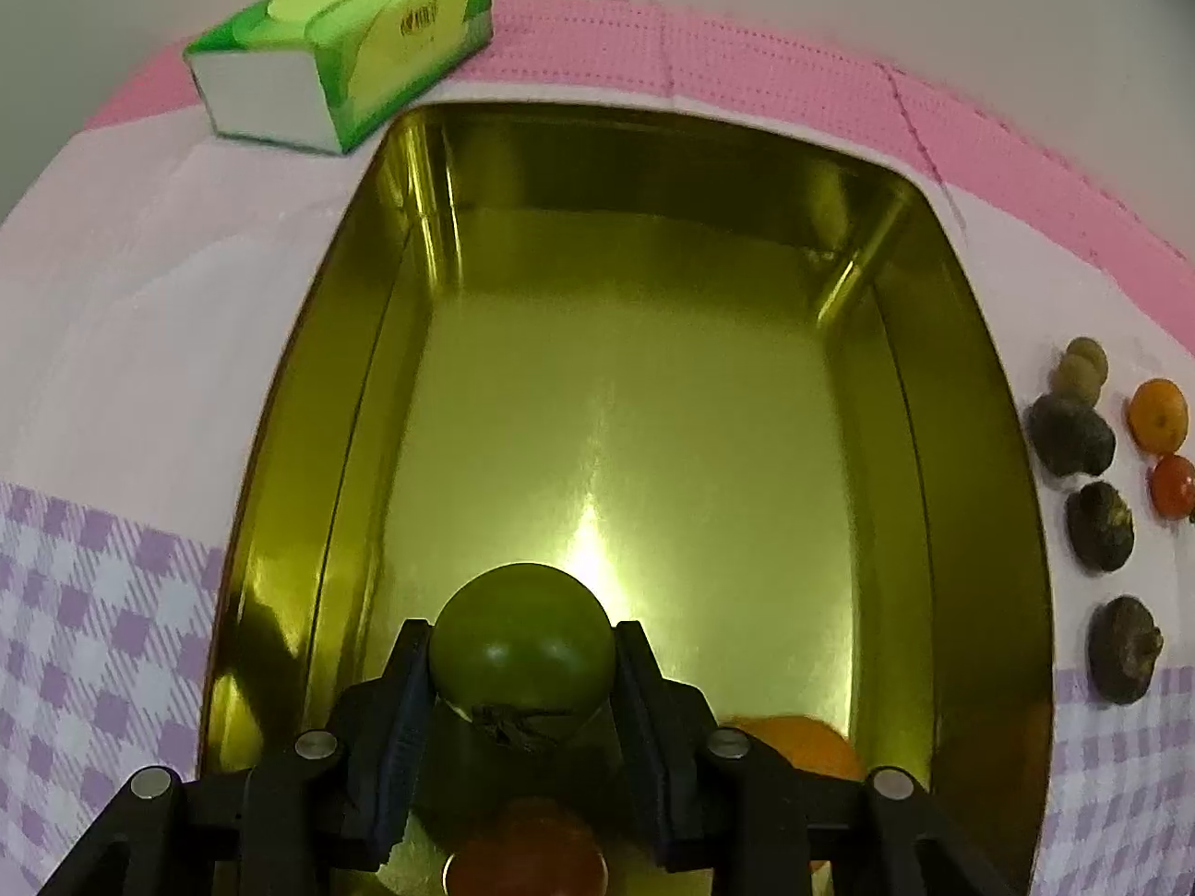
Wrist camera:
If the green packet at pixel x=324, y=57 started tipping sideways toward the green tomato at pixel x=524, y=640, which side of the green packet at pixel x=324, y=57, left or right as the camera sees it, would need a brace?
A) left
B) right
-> B)
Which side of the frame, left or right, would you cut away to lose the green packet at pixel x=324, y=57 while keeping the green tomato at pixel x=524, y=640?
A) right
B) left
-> B)
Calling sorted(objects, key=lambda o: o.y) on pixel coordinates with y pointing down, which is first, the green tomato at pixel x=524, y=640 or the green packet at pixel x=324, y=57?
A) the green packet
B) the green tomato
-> A)
